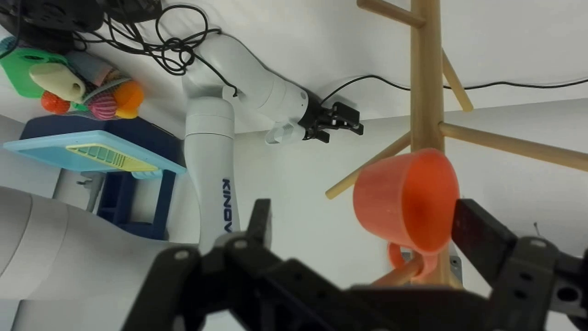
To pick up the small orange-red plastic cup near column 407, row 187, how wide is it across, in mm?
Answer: 63
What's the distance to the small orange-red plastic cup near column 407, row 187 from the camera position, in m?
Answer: 0.194
